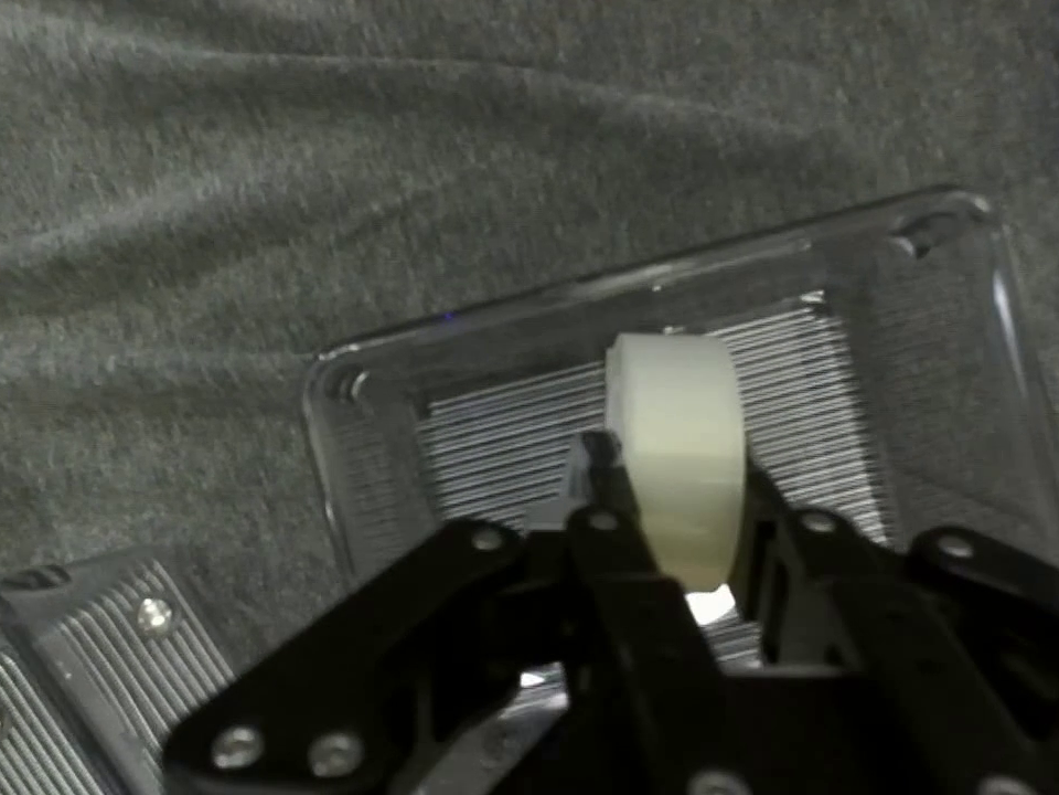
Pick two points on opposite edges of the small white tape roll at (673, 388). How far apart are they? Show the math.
Physical span: about 2.2 cm
Edge pixels: (623, 462), (745, 462)
Span in the image = 745 - 623 = 122 px
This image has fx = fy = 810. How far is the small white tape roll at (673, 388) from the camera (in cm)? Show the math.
Depth = focal length * physical span / span in the image = 810 * 2.2 / 122 = 14.6 cm
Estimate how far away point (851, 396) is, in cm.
19.7
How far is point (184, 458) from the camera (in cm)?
20.6
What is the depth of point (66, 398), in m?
0.205
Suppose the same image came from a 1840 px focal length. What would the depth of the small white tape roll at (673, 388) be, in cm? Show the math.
Depth = focal length * physical span / span in the image = 1840 * 2.2 / 122 = 33.2 cm
